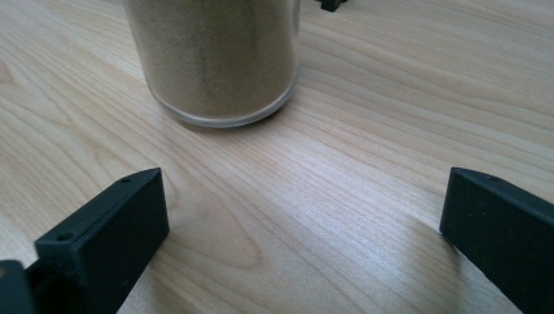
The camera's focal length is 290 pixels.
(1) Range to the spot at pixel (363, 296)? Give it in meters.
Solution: 0.102
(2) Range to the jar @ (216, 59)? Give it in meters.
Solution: 0.111
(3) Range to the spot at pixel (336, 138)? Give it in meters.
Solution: 0.144
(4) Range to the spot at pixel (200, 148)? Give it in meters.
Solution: 0.140
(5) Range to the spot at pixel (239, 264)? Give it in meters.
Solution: 0.108
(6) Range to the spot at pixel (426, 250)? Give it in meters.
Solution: 0.111
